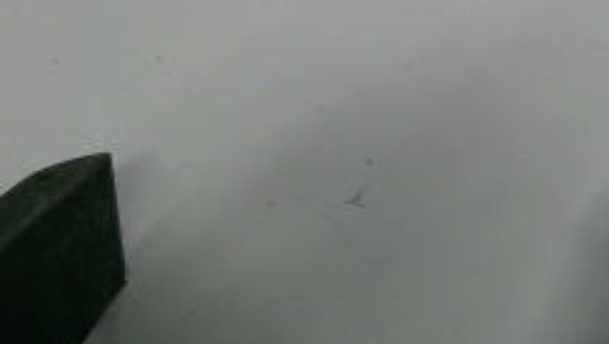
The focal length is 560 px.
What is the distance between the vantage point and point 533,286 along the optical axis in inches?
3.84

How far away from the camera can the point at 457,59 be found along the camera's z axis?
0.381 ft

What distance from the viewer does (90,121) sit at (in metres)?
0.115

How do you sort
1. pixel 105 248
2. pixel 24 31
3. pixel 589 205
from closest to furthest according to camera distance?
pixel 105 248
pixel 589 205
pixel 24 31

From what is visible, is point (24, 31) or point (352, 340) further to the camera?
point (24, 31)

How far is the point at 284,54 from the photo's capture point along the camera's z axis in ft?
0.390

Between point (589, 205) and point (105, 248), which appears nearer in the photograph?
point (105, 248)

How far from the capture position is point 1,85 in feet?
0.391

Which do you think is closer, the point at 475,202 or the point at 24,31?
the point at 475,202

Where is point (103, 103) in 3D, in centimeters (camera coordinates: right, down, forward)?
(-4.2, -1.4, 11.6)

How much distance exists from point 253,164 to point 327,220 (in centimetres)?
1.8

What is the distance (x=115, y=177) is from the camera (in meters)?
0.109

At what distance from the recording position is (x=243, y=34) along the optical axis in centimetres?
12.1

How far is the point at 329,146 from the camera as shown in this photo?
0.110 metres

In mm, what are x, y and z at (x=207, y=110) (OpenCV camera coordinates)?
(-20, -13, 114)

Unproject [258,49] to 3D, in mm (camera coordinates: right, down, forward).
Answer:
(-10, -27, 120)

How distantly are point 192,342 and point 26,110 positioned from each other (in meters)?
0.060

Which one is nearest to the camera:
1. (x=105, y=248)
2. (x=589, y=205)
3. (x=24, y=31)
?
(x=105, y=248)

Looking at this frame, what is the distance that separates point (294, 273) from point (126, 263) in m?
0.031

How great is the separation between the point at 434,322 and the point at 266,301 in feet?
0.097

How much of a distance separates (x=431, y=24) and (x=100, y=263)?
83 mm

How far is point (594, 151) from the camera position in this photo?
10.7 cm
